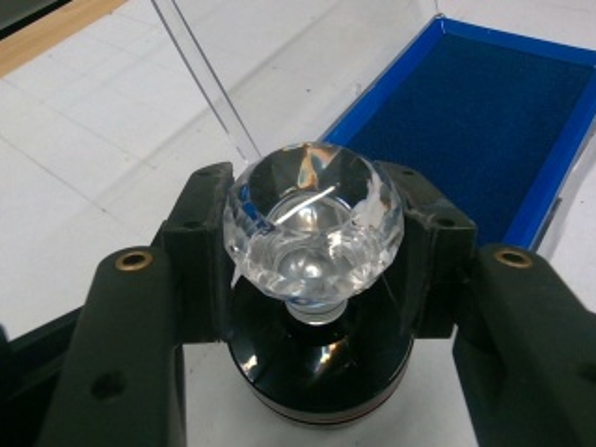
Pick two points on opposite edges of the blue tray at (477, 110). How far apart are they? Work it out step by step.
Real span ≈ 8.2 cm
Opposite edges: (389, 69), (573, 161)
Span in the image = √((573 − 389)² + (161 − 69)²) = 206 px
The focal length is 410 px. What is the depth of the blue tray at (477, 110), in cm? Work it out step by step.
Distance = focal length × real span / span in the image = 410 × 8.2 / 206 = 16.3 cm
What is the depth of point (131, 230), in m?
0.169
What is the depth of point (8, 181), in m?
0.198
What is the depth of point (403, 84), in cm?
17.8
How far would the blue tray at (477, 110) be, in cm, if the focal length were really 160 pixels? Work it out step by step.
Distance = focal length × real span / span in the image = 160 × 8.2 / 206 = 6.4 cm
